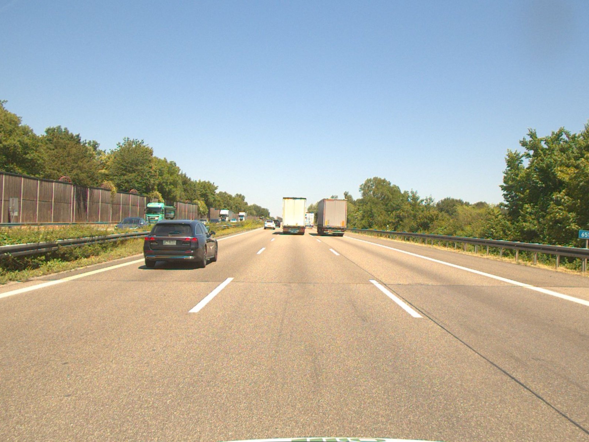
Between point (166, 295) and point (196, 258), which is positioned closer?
point (166, 295)

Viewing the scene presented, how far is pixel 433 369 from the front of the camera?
6.21m

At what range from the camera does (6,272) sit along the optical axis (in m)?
14.4

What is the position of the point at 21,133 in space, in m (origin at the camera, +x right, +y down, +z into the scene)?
(-29.96, -9.17, 66.00)

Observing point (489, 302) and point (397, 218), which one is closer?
point (489, 302)

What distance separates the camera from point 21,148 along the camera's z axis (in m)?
65.0

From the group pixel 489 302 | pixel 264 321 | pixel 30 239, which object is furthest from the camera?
pixel 30 239

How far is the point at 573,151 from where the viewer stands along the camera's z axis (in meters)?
32.5

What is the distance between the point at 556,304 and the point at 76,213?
76.1 meters

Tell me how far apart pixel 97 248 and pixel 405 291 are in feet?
46.1

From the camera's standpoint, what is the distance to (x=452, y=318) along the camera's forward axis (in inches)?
376

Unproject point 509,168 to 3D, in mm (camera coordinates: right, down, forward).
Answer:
(13324, -3072, 36557)

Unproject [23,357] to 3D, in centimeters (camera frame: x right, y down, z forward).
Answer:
(-297, 142, 659)

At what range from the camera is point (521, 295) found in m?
12.5

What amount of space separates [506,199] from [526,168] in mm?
3831

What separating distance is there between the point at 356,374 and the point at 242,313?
3966mm

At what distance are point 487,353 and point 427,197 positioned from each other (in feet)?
212

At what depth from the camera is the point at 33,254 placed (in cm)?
1724

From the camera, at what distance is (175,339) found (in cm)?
763

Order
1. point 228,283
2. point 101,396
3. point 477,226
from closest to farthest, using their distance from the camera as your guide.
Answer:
point 101,396, point 228,283, point 477,226

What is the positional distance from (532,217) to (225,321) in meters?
29.3

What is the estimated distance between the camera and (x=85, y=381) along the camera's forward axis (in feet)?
18.7

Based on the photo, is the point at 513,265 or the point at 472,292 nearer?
the point at 472,292
